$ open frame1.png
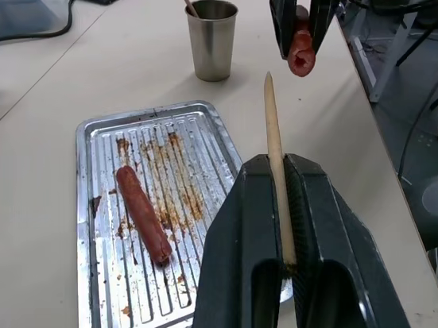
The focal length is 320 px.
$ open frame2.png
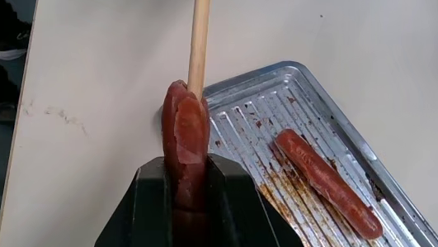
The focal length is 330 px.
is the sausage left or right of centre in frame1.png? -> left
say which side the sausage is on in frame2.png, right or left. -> right
